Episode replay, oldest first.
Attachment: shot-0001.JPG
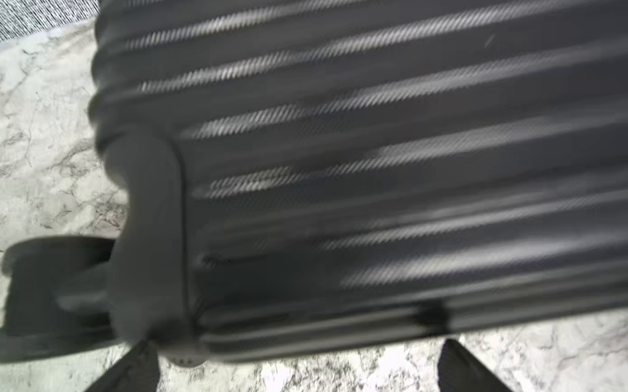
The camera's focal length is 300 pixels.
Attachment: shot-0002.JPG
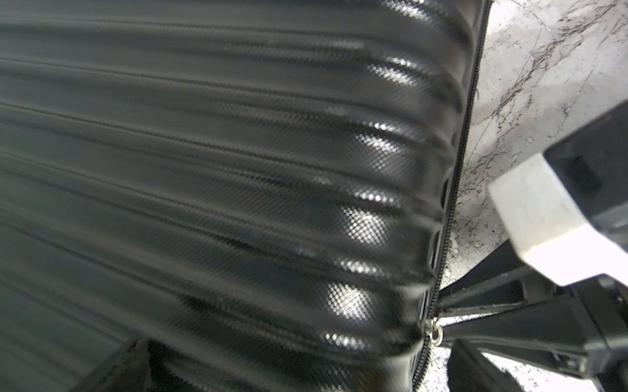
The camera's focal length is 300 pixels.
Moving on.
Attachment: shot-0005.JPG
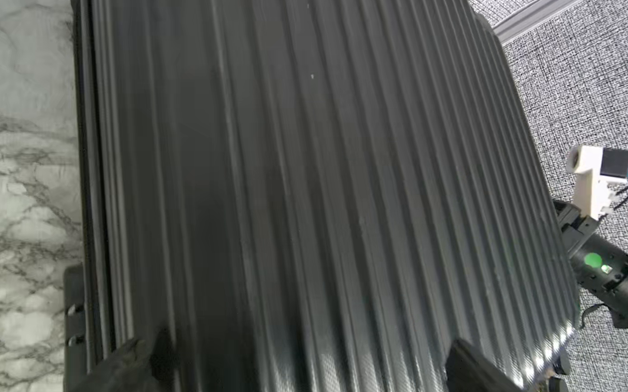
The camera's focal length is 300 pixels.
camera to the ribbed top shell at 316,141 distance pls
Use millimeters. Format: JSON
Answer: {"value_mm": 130}
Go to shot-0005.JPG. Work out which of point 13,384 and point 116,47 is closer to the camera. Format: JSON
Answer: {"value": "point 116,47"}
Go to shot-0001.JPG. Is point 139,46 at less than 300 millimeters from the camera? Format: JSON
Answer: {"value": true}
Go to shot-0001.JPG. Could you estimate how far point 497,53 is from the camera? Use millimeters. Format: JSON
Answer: {"value_mm": 103}
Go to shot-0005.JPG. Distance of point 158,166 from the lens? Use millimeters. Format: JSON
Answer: {"value_mm": 100}
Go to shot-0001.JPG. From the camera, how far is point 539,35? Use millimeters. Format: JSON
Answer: {"value_mm": 104}
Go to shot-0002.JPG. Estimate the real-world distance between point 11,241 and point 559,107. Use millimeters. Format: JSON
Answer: {"value_mm": 375}
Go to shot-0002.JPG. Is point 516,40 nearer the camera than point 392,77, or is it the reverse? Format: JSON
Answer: {"value": "point 392,77"}
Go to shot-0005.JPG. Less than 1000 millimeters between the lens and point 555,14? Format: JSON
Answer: {"value": true}
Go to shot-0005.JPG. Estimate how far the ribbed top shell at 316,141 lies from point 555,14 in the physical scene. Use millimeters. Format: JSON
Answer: {"value_mm": 792}
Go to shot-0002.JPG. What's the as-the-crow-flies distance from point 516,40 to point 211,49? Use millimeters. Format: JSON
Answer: {"value_mm": 299}
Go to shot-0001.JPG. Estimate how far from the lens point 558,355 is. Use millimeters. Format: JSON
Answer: {"value_mm": 275}
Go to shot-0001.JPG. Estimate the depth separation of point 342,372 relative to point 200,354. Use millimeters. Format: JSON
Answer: {"value_mm": 176}
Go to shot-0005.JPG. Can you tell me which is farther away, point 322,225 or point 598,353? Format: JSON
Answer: {"value": "point 598,353"}
